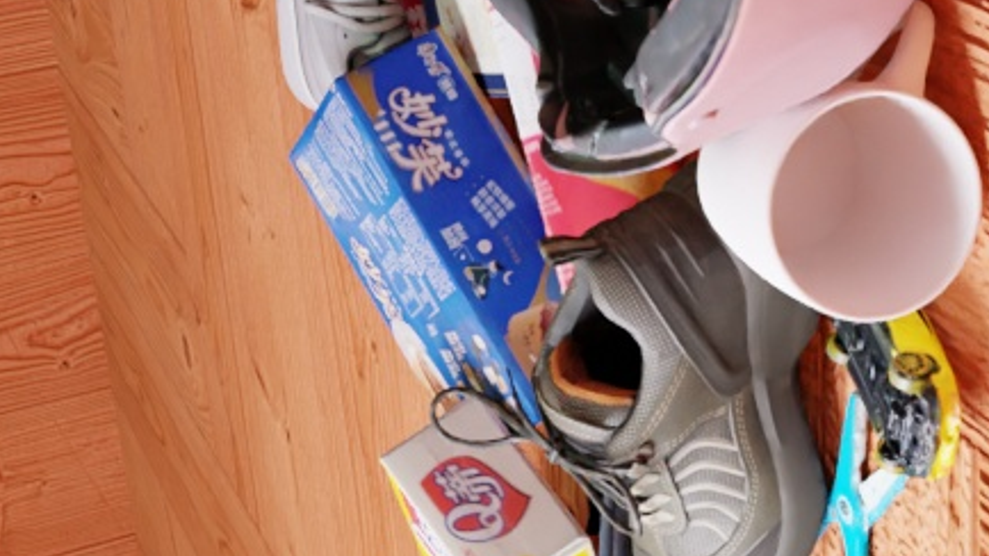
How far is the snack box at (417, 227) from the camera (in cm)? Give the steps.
Edges: (335, 83), (538, 422)
Actual size: about 21.3 cm
Size in pixels = sqrt((538 - 335)^2 + (422 - 83)^2) = 395 px
Focal length: about 2090 px
Distance = focal length * actual size / size in pixels = 2090 * 21.3 / 395 = 112.7 cm
